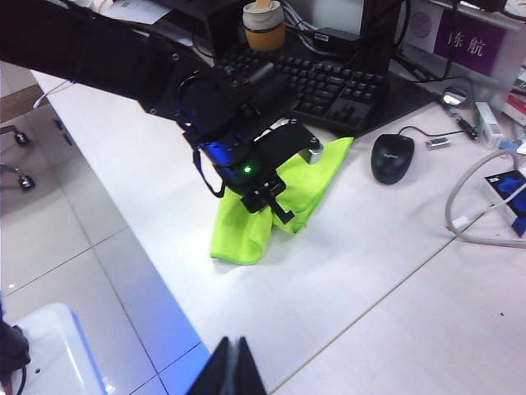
Straight-line distance, gripper fingertips to the rag at (239, 234)?
Options: 833 millimetres | 209 millimetres | 417 millimetres
417 millimetres
